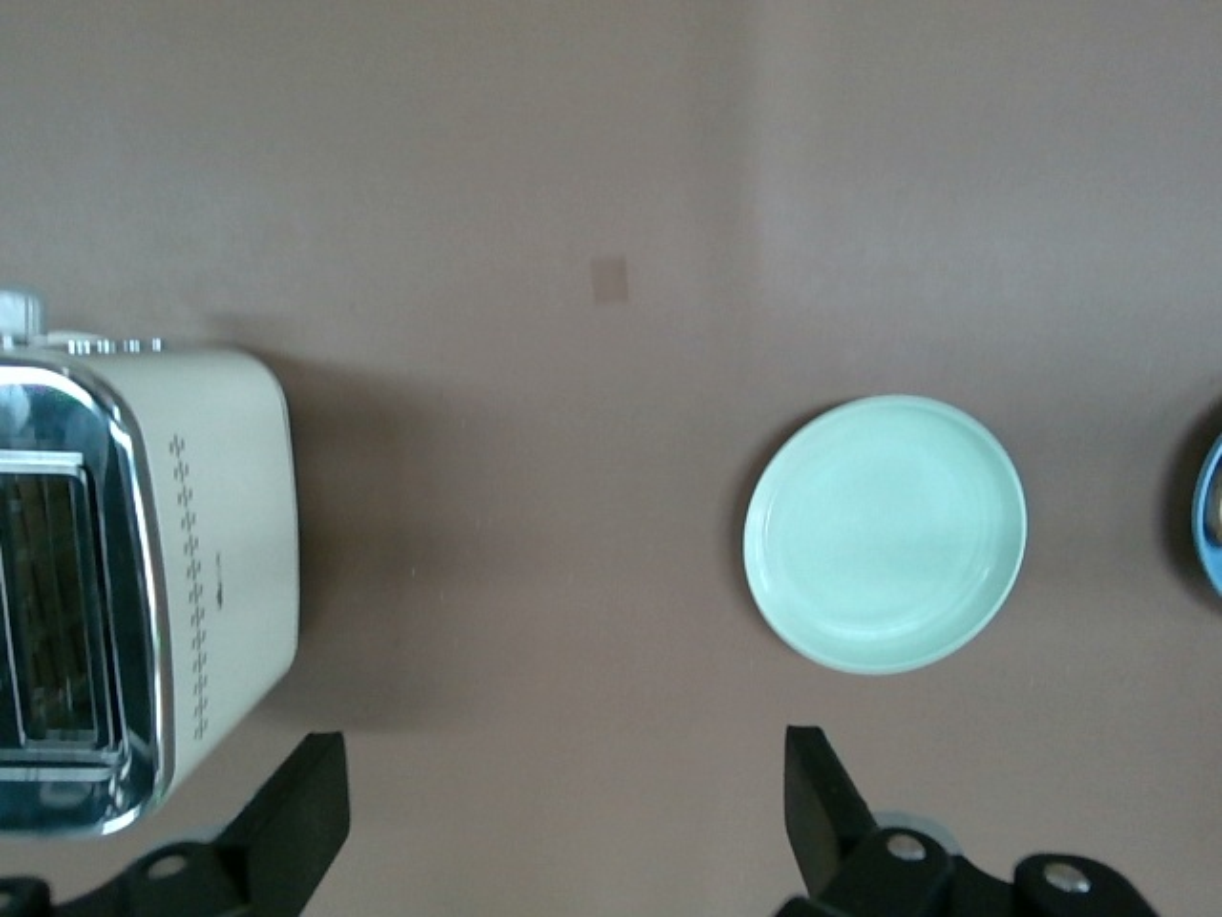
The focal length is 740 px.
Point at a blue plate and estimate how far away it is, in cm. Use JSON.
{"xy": [884, 539], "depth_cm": 53.1}
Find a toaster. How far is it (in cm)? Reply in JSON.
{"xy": [149, 497], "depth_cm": 35.2}
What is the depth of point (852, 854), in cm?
10.8
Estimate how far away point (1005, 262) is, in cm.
50.3
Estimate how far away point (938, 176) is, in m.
0.492
